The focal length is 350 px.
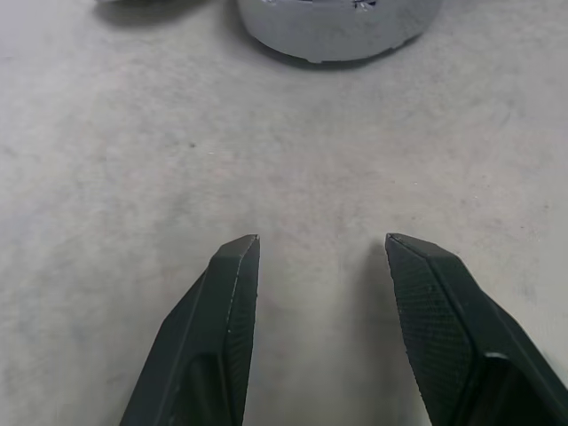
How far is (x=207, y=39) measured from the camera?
0.526 feet

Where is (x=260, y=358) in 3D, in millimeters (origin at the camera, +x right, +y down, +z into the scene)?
(-6, 38, 93)

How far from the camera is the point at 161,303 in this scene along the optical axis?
104 millimetres

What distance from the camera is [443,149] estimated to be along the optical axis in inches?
4.84

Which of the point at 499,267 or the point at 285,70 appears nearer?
the point at 499,267

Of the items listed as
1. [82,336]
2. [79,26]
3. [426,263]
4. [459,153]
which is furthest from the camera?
[79,26]

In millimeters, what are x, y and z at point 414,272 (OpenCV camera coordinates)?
(32, 14, 87)

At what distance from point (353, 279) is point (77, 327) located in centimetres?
8.2

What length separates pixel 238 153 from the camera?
12.8 centimetres

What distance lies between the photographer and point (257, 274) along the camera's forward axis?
0.106m

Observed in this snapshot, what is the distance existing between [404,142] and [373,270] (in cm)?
5.1

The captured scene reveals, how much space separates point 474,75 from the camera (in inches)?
5.40

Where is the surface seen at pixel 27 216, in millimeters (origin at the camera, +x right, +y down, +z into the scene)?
(-91, 1, 123)

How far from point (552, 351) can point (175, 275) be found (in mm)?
106

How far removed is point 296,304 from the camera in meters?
0.100

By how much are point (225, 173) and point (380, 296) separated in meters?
0.066

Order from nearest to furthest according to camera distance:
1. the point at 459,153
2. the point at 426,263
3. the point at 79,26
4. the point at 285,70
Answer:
the point at 426,263 → the point at 459,153 → the point at 285,70 → the point at 79,26

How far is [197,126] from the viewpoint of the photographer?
136mm

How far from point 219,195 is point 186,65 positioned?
0.072 m

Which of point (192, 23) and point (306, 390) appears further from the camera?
point (192, 23)

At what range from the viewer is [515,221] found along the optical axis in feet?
0.358

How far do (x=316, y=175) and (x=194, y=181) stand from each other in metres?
0.043

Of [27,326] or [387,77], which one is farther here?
[387,77]
